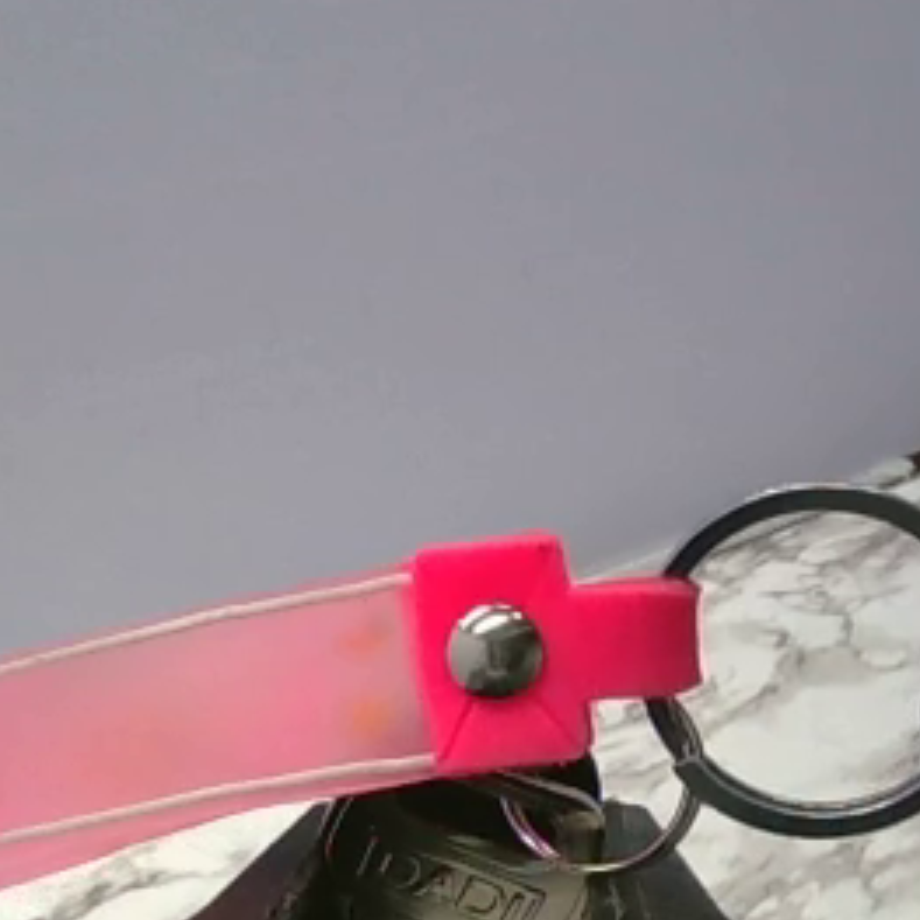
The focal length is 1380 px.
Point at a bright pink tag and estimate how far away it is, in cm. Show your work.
Pixel: (26, 767)
Edges: (224, 611), (268, 806)
Span in pixels = sqrt((268 - 224)^2 + (806 - 611)^2) = 200 px
Actual span: about 1.7 cm
Distance from the camera = focal length * actual span / span in pixels = 1380 * 1.7 / 200 = 11.7 cm
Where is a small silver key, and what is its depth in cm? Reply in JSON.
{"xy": [446, 900], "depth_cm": 12.9}
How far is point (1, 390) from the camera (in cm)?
56.2
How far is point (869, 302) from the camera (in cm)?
81.3
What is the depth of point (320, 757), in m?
0.113
